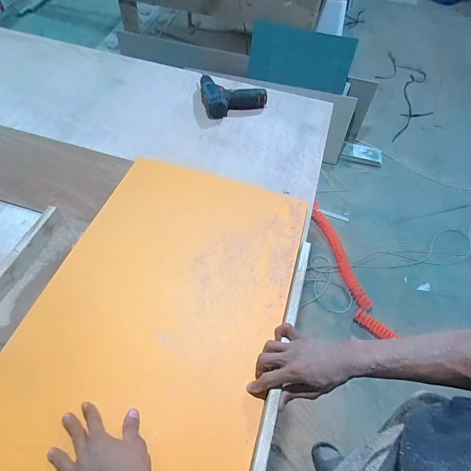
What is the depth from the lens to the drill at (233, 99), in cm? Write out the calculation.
Edges: (199, 85), (267, 101)
Physical size parallel to the image plane ≈ 21.0 cm
Size in the image = √((267 - 199)² + (101 - 85)²) = 70 px
Focal length ≈ 320 px
Depth = focal length · physical size / size in the image = 320 · 21.0 / 70 = 96.0 cm
